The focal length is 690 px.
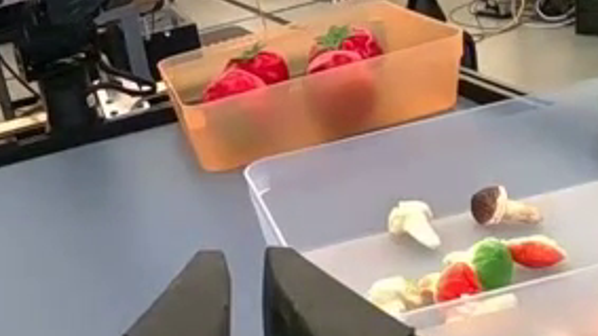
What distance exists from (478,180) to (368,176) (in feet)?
0.224

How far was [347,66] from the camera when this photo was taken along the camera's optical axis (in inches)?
23.41

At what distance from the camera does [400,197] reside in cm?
45.8

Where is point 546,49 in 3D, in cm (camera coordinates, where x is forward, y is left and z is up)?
(313.0, -102.0, 50.0)

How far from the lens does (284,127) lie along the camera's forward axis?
597 millimetres

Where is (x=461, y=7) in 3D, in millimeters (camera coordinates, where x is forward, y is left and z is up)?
(3759, -818, 832)

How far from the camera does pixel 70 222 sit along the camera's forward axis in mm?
502

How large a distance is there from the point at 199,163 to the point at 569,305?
34.3 centimetres

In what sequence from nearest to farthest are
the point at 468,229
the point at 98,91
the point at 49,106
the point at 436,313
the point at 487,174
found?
the point at 436,313, the point at 468,229, the point at 487,174, the point at 49,106, the point at 98,91

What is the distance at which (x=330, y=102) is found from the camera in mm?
605

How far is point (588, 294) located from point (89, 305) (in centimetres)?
26.1

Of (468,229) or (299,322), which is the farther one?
(468,229)

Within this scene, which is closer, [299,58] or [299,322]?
[299,322]

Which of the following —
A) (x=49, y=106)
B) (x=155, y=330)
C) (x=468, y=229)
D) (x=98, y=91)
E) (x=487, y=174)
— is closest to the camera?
(x=155, y=330)

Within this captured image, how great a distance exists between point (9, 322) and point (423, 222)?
0.255m

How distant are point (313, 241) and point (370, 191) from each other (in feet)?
0.163

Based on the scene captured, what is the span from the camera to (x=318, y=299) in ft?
0.284

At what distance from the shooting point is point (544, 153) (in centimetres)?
47.8

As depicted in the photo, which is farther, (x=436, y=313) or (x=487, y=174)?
(x=487, y=174)

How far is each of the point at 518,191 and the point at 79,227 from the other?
300mm

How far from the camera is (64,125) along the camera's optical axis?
690mm

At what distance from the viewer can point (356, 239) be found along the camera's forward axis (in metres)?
0.437

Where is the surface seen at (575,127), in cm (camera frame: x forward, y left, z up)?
(48.8, -17.7, 2.6)
